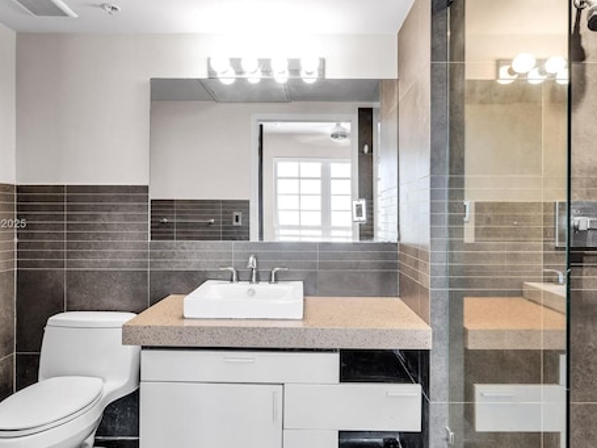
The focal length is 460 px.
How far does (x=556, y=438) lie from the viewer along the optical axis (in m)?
1.16

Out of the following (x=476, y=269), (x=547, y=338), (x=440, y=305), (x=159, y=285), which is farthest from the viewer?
(x=159, y=285)

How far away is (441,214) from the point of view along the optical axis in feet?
6.19

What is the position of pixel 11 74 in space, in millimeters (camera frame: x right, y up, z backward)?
(-1550, 807, -2406)

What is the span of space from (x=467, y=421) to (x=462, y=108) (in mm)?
1148

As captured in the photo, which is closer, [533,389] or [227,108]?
[533,389]

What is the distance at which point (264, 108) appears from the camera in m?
2.52

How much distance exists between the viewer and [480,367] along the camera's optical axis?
5.24 ft

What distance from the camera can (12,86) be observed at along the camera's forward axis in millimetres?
2413

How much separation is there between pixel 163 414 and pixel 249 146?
1.41m

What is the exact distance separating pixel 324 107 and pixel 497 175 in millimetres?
1247

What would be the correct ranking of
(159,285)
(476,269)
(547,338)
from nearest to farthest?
(547,338), (476,269), (159,285)

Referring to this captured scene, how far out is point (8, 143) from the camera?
2.39 meters

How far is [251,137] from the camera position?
8.28 ft

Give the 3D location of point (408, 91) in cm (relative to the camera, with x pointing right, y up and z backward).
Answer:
(52, 64, -222)

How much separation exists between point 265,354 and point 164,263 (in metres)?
0.92

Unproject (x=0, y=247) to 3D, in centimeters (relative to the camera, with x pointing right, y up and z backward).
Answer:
(-156, -12, -234)

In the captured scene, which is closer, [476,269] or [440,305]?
[476,269]

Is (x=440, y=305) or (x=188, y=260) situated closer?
(x=440, y=305)

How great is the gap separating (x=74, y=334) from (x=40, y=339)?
0.36 meters

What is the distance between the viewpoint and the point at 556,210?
1.17 meters

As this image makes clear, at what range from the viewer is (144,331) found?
1831 millimetres

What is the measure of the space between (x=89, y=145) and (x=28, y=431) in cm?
144
